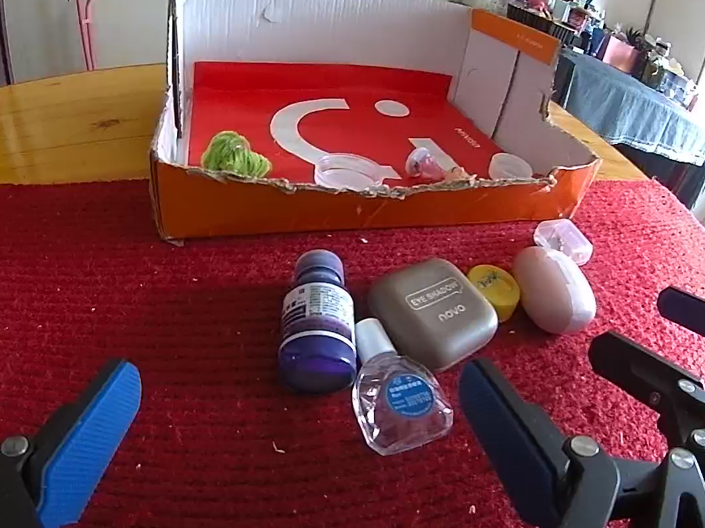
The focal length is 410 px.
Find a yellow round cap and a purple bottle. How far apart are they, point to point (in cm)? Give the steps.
Yellow round cap: at (494, 292), depth ≈ 18.6 cm
Purple bottle: at (319, 325), depth ≈ 14.8 cm
Offset in the image plane ≈ 9.0 cm
Depth offset = 18.6 - 14.8 = 3.8 cm
Straight-line distance = sqrt(offset in the image plane^2 + depth offset^2) = sqrt(9.0^2 + 3.8^2) = 9.8 cm
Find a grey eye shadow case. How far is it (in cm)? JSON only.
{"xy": [433, 312], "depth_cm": 16.5}
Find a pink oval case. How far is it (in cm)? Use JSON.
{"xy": [555, 288], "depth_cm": 17.6}
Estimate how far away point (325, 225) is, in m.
0.22
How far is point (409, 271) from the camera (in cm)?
18.1
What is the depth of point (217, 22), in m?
0.31
